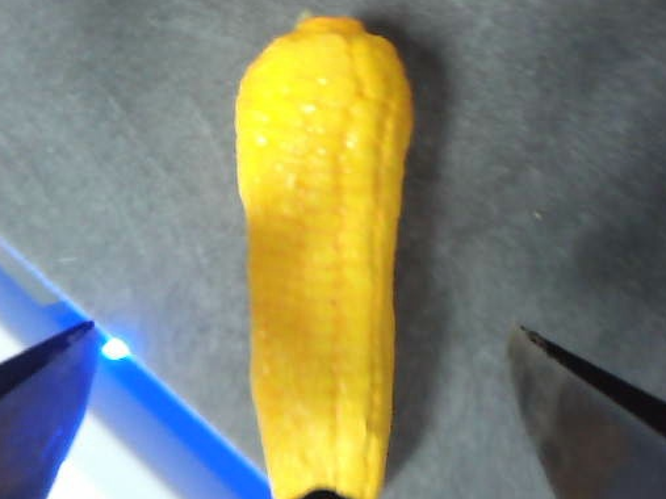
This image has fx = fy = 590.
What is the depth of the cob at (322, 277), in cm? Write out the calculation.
Actual size ≈ 3.5 cm
Edges: (248, 277), (393, 277)
Size in the image = 393 - 248 = 145 px
Distance = focal length * actual size / size in the image = 590 * 3.5 / 145 = 14.2 cm
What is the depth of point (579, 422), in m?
0.088
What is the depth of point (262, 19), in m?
0.174
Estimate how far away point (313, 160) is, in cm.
13.2
